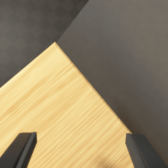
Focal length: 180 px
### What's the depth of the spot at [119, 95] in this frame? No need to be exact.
The range from the camera to the spot at [119, 95] is 36cm.

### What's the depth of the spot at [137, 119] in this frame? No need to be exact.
The range from the camera to the spot at [137, 119] is 38cm.

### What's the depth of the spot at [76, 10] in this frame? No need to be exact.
The range from the camera to the spot at [76, 10] is 105cm.

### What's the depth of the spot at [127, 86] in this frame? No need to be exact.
The range from the camera to the spot at [127, 86] is 28cm.

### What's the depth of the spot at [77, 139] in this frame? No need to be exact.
The range from the camera to the spot at [77, 139] is 18cm.

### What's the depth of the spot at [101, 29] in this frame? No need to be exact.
The range from the camera to the spot at [101, 29] is 21cm.

